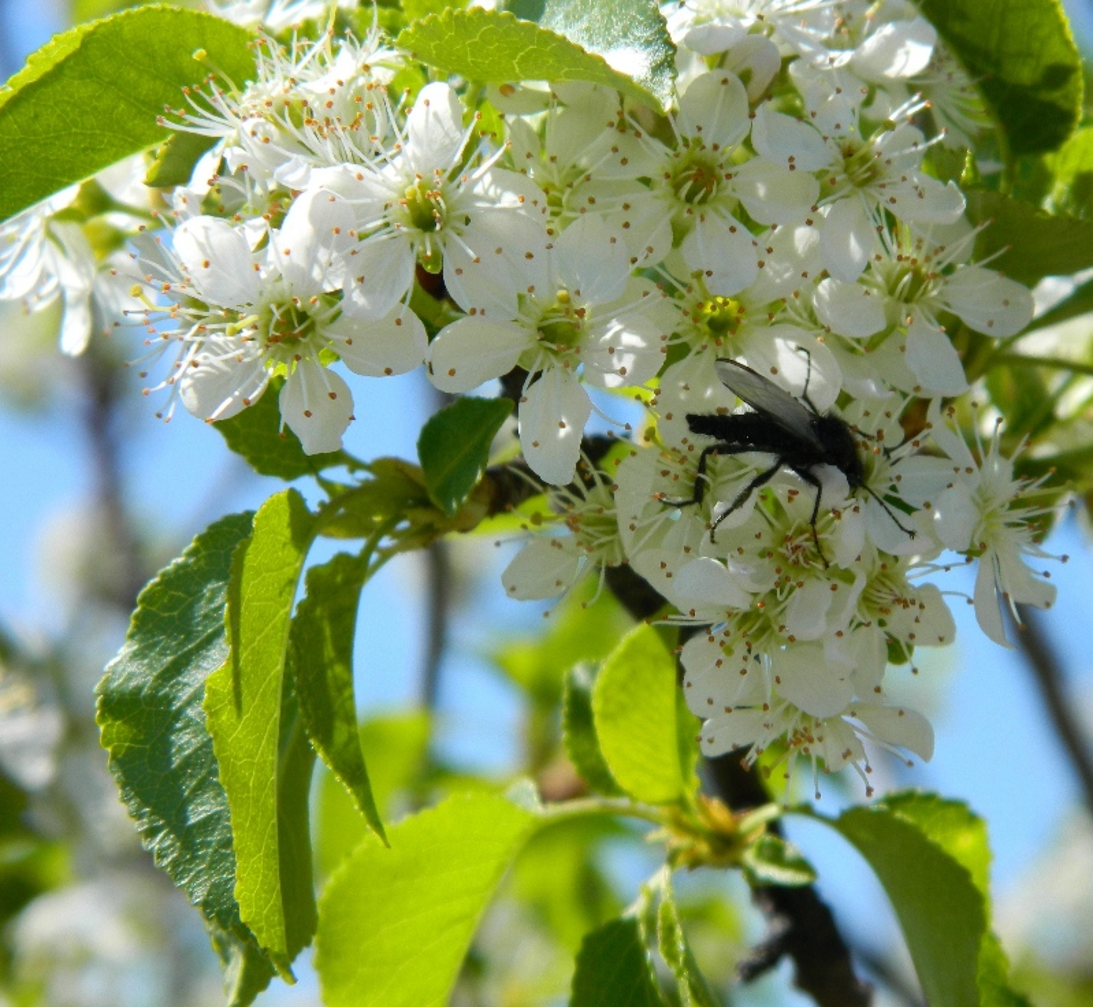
From the image, the width of the twig at <776, 903> is estimated at 0.004 meters.
The true length of the sunlit leaf at <257, 708>, not its pixel size, is 0.026 meters.
In the real scene, the sunlit leaf at <257, 708> and the green leaf at <182, 739> are separated by 0.007 meters, point to point.
From the lens, the fly on flower is about 0.112 meters away.
